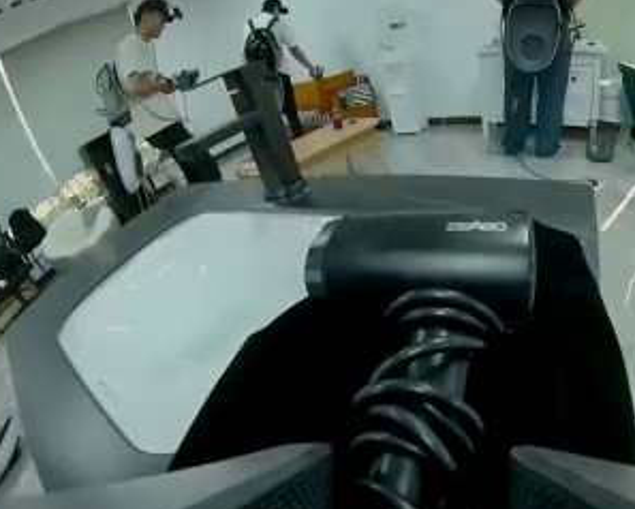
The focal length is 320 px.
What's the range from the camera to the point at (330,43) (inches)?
About 139.1 in from the camera.
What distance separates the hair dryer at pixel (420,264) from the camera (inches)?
4.7 in or so.
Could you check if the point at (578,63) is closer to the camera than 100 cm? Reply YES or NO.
NO
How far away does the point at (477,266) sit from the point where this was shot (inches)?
About 4.3 in from the camera.
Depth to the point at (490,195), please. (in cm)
It's roughly 31.6 cm from the lens.
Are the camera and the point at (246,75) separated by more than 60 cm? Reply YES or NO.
NO
